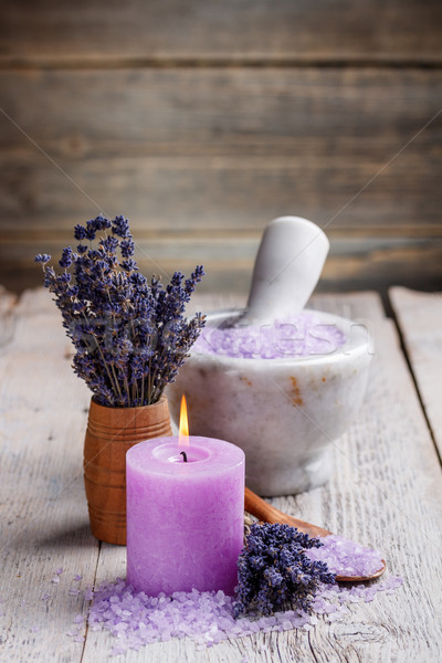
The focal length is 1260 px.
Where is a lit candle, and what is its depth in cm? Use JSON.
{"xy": [183, 513], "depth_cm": 72.1}
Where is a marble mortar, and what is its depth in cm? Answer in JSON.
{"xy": [279, 406], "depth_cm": 84.1}
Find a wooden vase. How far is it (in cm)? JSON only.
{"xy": [113, 461], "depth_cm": 79.0}
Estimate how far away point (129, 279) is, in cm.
77.1
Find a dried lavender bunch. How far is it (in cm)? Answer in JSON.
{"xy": [122, 315], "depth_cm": 76.5}
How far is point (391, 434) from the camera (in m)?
0.979
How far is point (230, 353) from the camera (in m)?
0.864
